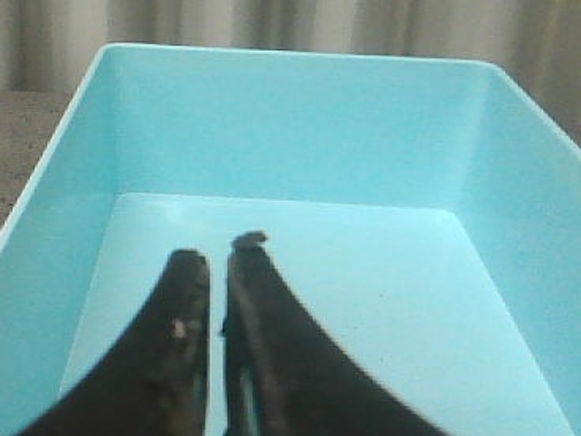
Centering the tool tip on the blue box at (x=452, y=237) calls for a sideways translation of 147 mm to the right.
Counting only the direction the gripper points, the blue box at (x=452, y=237) is ahead of the jaw tips by 315 mm.
